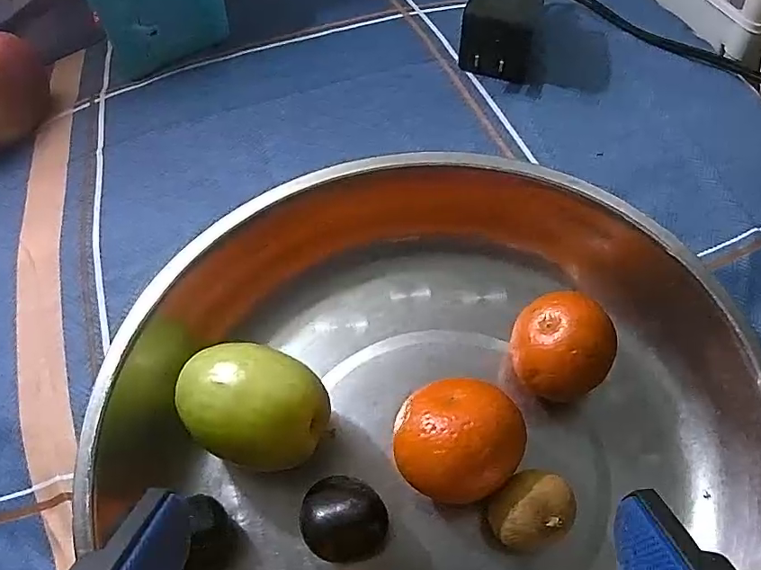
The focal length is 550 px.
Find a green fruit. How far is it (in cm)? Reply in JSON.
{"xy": [247, 404], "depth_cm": 15.4}
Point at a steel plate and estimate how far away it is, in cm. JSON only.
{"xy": [392, 273], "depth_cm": 21.1}
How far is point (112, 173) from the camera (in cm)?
24.1
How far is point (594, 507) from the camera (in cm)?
17.4
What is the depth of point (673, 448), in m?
0.179
